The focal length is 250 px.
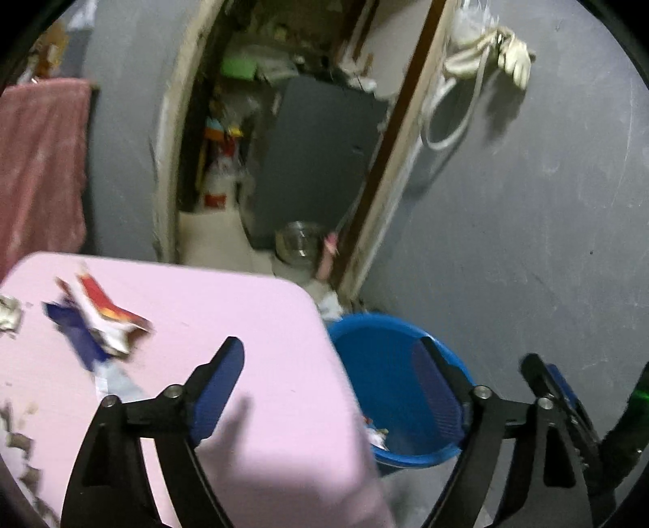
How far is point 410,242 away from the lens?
0.88m

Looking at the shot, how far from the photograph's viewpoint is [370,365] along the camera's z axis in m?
0.45

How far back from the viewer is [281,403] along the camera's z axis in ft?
0.57

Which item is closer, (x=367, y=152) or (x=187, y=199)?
(x=367, y=152)

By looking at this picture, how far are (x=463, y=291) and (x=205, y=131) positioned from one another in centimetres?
147.8

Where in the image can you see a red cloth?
(41,163)

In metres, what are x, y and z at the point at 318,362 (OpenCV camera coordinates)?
(-0.007, 0.081, 0.217)

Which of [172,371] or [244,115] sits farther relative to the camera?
[244,115]

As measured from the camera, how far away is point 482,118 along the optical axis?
1.806 feet

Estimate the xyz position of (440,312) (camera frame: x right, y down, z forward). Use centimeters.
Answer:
(37.5, 12.8, 74.7)

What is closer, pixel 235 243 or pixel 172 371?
pixel 172 371

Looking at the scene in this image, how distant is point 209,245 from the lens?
114.5 cm

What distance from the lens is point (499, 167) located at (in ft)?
1.75

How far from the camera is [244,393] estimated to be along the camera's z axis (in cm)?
17.0

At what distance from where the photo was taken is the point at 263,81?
1293 millimetres

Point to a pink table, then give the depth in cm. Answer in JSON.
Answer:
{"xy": [243, 325], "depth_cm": 22.7}

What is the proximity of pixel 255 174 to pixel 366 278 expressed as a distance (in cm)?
71.6

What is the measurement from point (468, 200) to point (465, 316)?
352mm

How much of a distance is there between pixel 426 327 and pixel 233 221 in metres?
1.18
